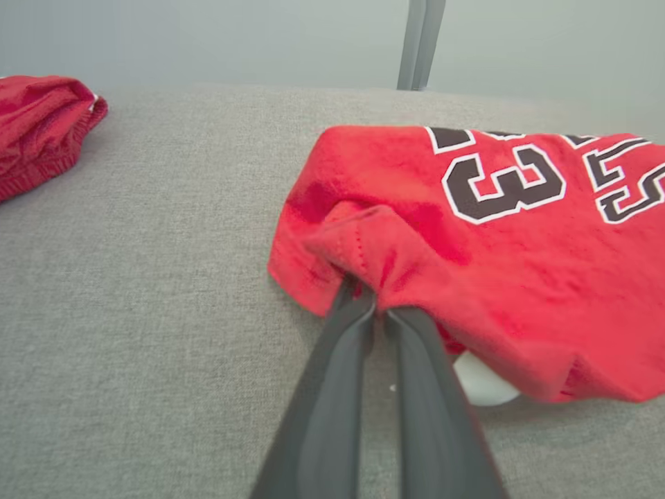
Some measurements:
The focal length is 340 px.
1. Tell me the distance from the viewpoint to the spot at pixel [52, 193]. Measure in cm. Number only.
23.9
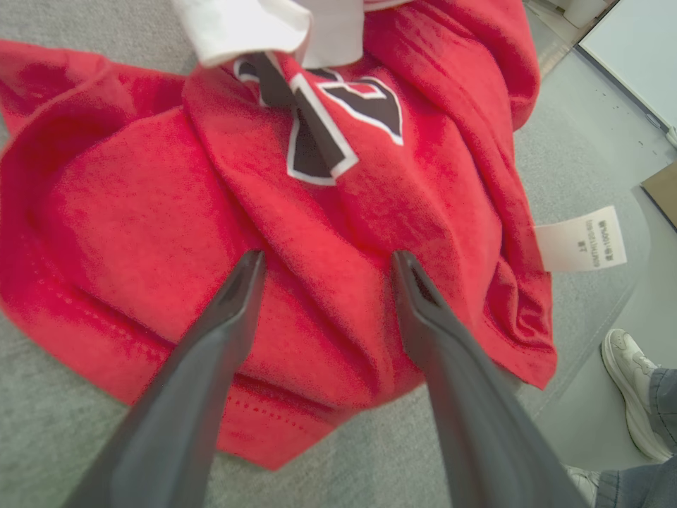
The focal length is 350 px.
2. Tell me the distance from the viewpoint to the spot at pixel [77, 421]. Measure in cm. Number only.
7.4
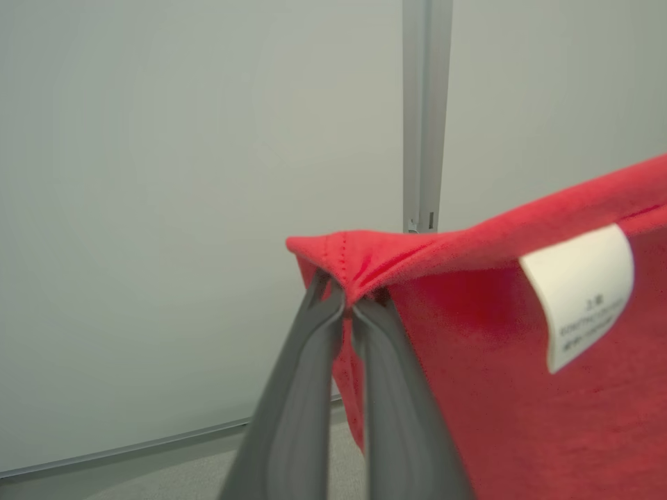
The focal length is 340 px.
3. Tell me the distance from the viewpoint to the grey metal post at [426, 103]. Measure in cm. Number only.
51.0
